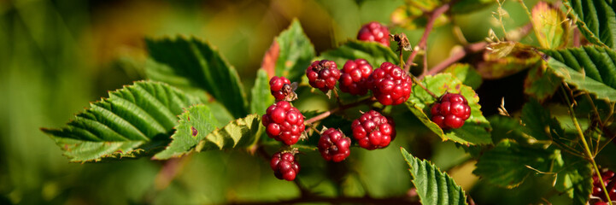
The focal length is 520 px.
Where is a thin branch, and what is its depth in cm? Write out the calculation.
Position in the image: (455, 58)
Endpoints: (419, 78), (485, 42)
Apparent size = sqrt((485 - 419)**2 + (78 - 42)**2) = 75 px
Real size ~ 2.7 cm
Distance from the camera = focal length * real size / apparent size = 520 * 2.7 / 75 = 18.7 cm
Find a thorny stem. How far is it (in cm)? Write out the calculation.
Position in the image: (337, 109)
Endpoints: (304, 122), (373, 97)
Apparent size = sqrt((373 - 304)**2 + (122 - 97)**2) = 73 px
Real size ~ 2.2 cm
Distance from the camera = focal length * real size / apparent size = 520 * 2.2 / 73 = 15.7 cm
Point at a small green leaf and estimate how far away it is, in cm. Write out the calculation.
Position in the image: (124, 124)
Endpoints: (61, 148), (196, 98)
Apparent size = sqrt((196 - 61)**2 + (148 - 98)**2) = 144 px
Real size ~ 4.7 cm
Distance from the camera = focal length * real size / apparent size = 520 * 4.7 / 144 = 17.0 cm
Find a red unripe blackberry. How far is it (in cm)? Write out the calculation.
Position in the image: (284, 122)
Endpoints: (269, 107), (298, 139)
Apparent size = sqrt((298 - 269)**2 + (139 - 107)**2) = 43 px
Real size ~ 1.2 cm
Distance from the camera = focal length * real size / apparent size = 520 * 1.2 / 43 = 14.5 cm
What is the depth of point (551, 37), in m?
0.170
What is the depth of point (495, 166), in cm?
16.6
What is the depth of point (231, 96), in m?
0.191
